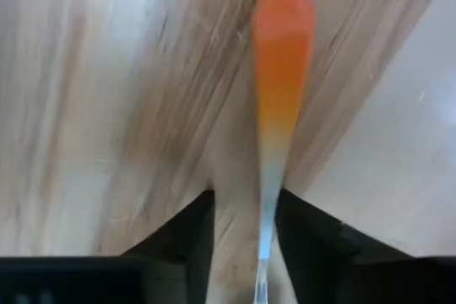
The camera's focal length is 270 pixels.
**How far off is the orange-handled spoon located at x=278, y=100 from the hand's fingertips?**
4.5 cm away.

